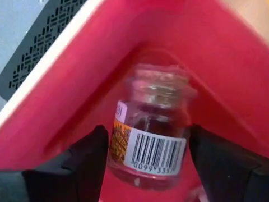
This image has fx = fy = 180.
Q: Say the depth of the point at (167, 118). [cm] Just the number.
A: 8.9
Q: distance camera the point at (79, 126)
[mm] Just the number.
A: 123
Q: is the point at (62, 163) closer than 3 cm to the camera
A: No.
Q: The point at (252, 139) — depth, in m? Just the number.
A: 0.117
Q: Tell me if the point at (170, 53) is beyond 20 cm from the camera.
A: No.
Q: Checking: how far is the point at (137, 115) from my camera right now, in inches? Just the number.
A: 3.5
